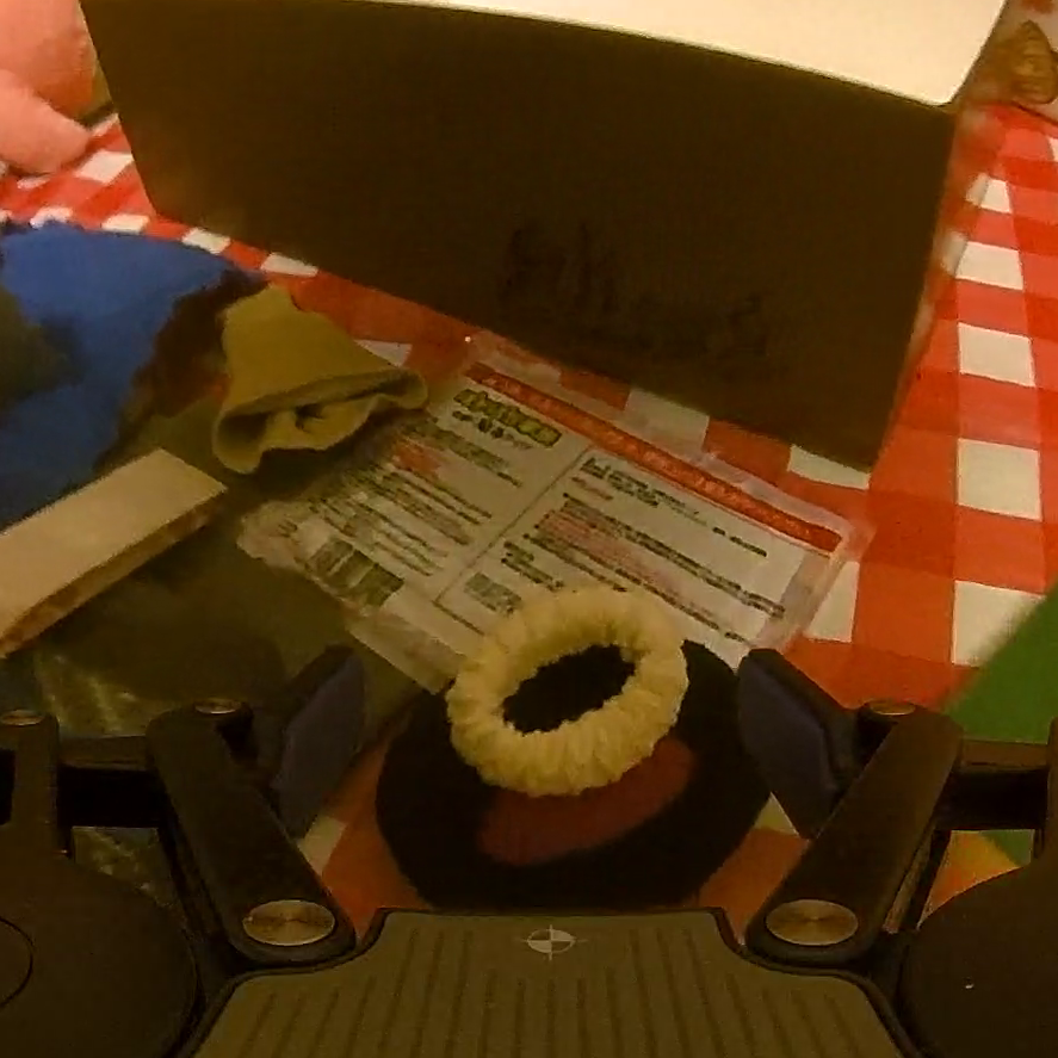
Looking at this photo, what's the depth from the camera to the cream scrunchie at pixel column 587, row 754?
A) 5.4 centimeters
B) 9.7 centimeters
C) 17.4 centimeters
C) 17.4 centimeters
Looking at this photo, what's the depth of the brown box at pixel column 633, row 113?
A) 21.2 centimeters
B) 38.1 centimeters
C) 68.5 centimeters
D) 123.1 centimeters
A) 21.2 centimeters
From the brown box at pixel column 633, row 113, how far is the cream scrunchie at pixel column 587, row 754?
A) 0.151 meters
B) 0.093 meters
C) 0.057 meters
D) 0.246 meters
A) 0.151 meters
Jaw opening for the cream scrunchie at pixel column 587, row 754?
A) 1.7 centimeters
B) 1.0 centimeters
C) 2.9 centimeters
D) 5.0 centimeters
D) 5.0 centimeters
